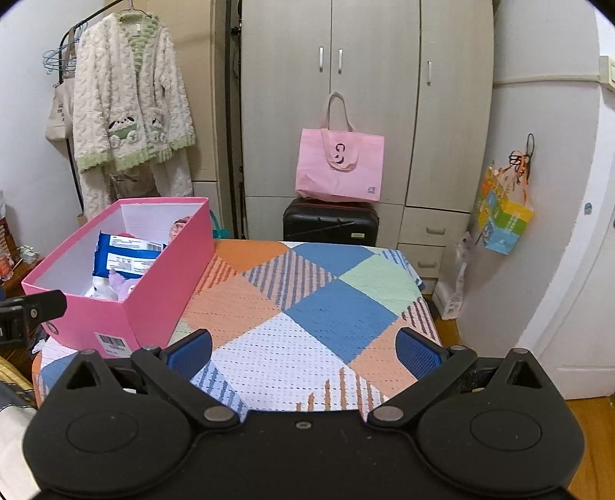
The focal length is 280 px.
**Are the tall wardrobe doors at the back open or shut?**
They are shut

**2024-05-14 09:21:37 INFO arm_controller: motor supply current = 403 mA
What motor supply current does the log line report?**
403 mA

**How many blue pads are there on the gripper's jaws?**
There are two blue pads.

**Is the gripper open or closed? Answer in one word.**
Open

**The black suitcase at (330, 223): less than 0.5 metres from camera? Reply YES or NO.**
NO

